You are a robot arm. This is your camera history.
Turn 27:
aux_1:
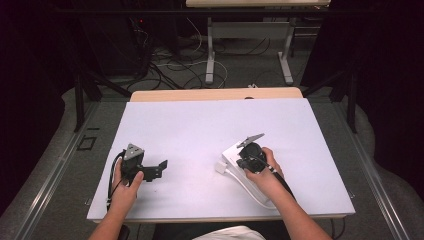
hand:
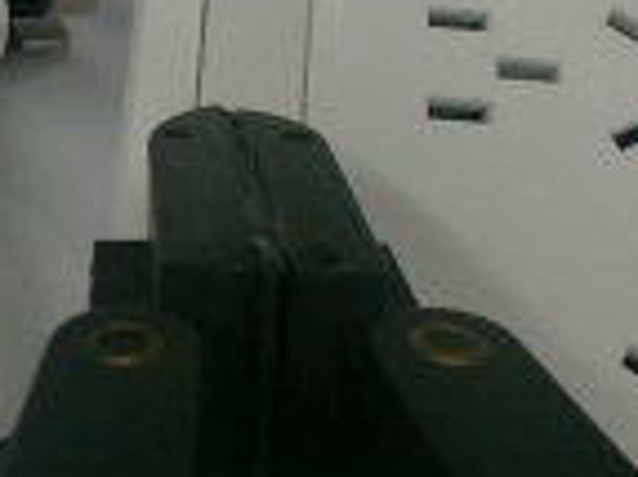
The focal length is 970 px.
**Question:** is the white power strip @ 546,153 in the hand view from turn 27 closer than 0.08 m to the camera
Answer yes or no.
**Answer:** no

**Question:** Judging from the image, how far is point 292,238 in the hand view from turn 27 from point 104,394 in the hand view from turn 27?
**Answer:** Just about 0.021 m.

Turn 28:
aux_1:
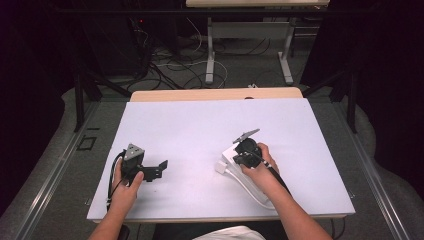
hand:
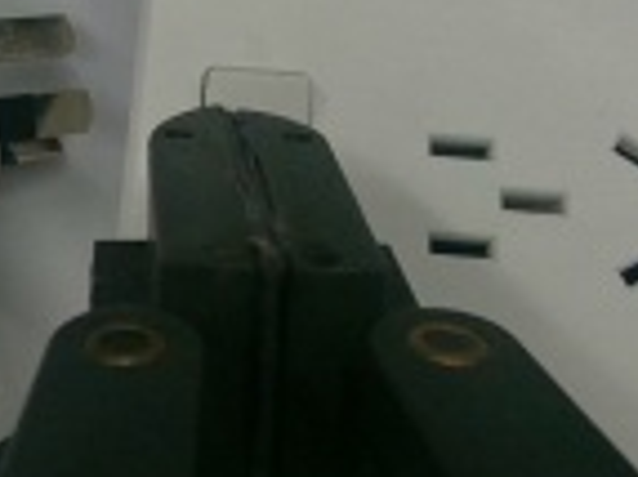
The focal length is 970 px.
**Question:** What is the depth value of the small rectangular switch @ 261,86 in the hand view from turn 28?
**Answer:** Estimated at 0.126 m.

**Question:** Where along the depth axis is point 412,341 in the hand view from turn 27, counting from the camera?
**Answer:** It's 0.075 m away.

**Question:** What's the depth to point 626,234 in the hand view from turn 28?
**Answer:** 0.128 m from the camera.

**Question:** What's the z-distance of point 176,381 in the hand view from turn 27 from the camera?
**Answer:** The camera is 0.068 m from point 176,381 in the hand view from turn 27.

